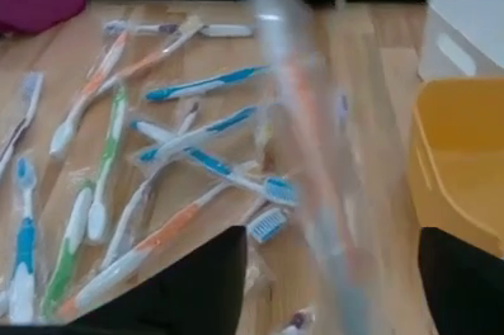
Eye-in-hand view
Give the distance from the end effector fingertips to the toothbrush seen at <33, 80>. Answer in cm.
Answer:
43.8
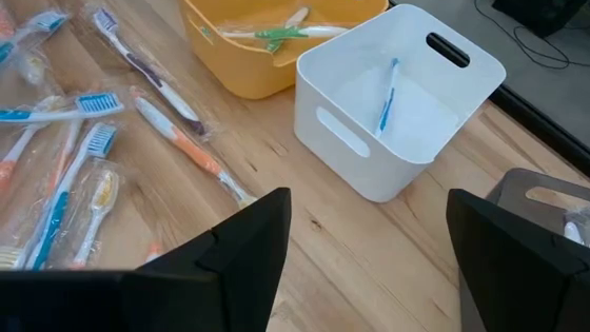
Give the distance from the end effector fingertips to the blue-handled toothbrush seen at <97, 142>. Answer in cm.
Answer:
25.8
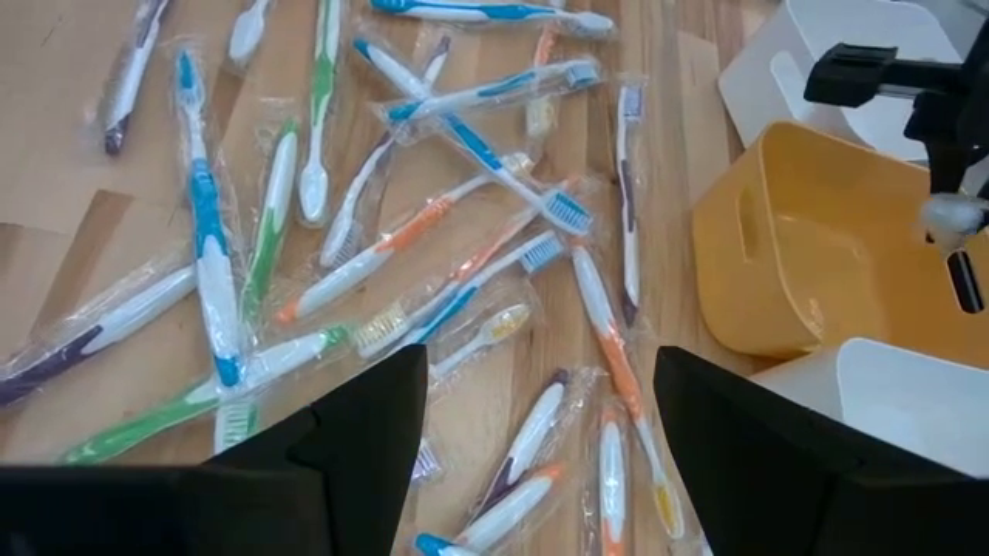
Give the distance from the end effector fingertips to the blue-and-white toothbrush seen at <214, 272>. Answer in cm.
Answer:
18.2
